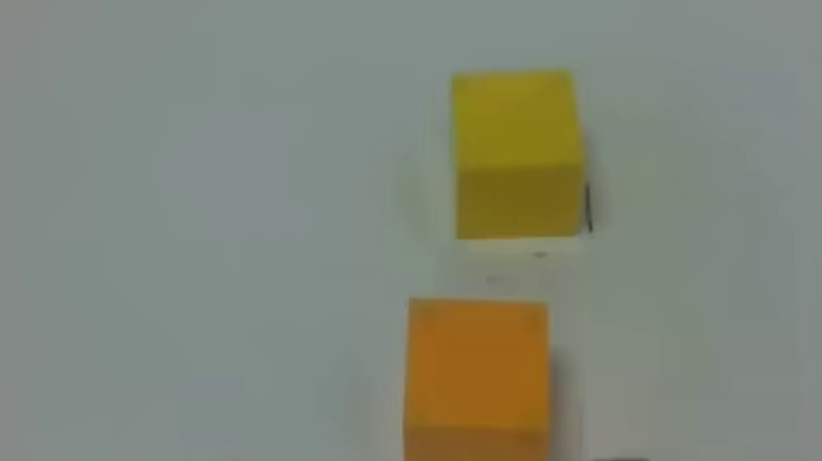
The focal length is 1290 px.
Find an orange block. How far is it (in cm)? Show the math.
Pixel: (476, 414)
Edges: (407, 393), (549, 393)
Span in the image = 549 − 407 = 142 px
Real span ≈ 3.9 cm
Depth = focal length × real span / span in the image = 1290 × 3.9 / 142 = 35.4 cm
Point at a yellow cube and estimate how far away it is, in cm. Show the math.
Pixel: (519, 141)
Edges: (516, 71), (521, 235)
Span in the image = √((521 − 516)² + (235 − 71)²) = 164 px
Real span ≈ 5.4 cm
Depth = focal length × real span / span in the image = 1290 × 5.4 / 164 = 42.5 cm
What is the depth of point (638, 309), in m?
0.417
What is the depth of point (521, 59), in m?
0.484
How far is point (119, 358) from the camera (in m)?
0.409
